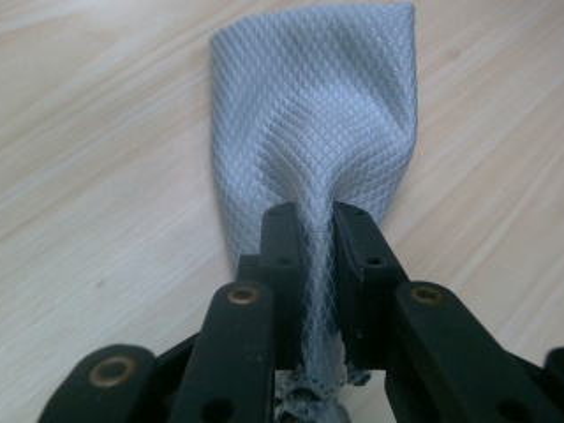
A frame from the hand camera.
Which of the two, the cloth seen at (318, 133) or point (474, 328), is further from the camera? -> The cloth seen at (318, 133)
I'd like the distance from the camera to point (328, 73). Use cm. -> 12 cm
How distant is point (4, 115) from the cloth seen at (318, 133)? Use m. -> 0.11 m
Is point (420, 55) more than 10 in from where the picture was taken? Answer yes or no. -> No
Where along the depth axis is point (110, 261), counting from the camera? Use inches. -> 5 in
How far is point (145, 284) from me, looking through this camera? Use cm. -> 12 cm
